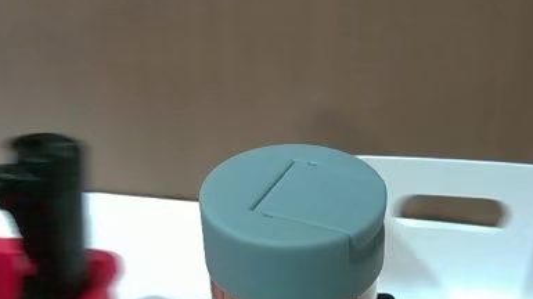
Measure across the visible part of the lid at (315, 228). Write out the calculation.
Physical size ~ 4.0 cm
Endpoints: (202, 228), (382, 228)
Size in the image = 382 - 202 = 180 px
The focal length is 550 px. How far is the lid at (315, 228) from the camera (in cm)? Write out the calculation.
Distance = focal length * physical size / size in the image = 550 * 4.0 / 180 = 12.2 cm
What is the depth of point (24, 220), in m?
0.309
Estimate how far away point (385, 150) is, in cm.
48.4
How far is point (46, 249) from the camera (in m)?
0.317
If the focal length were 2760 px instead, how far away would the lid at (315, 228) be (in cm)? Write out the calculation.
Distance = focal length * physical size / size in the image = 2760 * 4.0 / 180 = 61.3 cm
